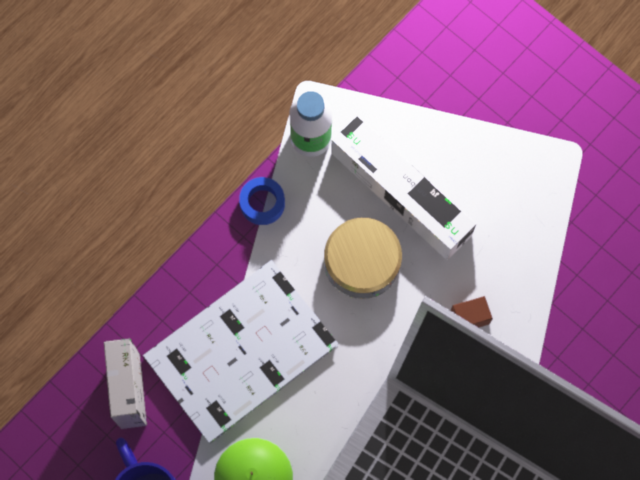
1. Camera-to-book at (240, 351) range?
1.49 meters
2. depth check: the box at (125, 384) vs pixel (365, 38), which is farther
Pixel (365, 38)
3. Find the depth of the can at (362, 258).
1.50 meters
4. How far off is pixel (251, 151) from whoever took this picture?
2.50 meters
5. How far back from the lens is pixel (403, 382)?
1.47 meters
